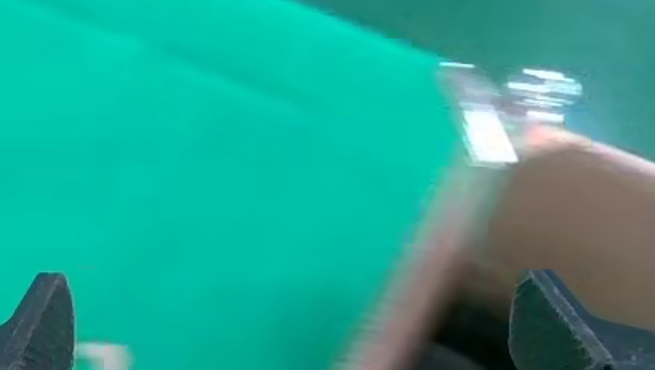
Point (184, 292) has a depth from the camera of 43.5cm.
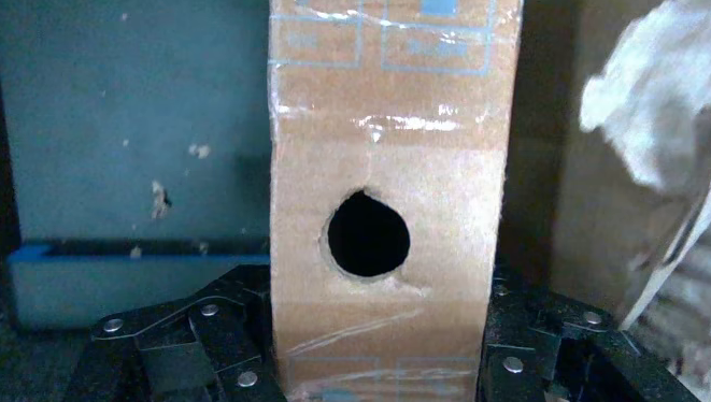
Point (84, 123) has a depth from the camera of 25.6cm.
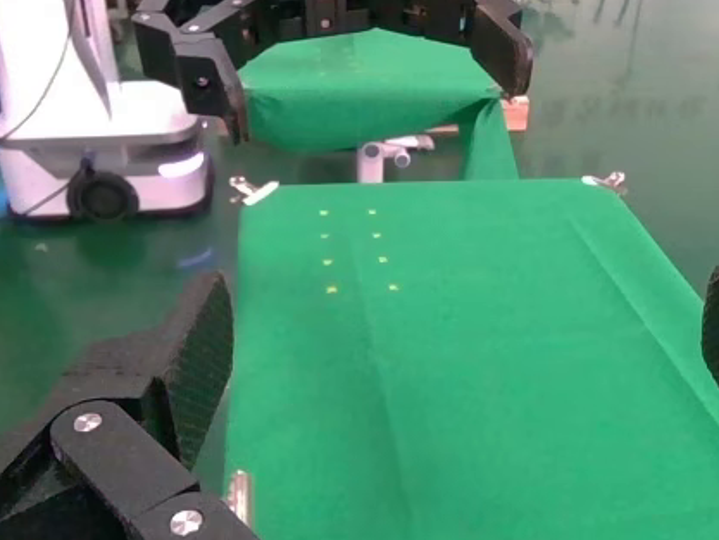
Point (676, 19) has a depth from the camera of 346.8cm.
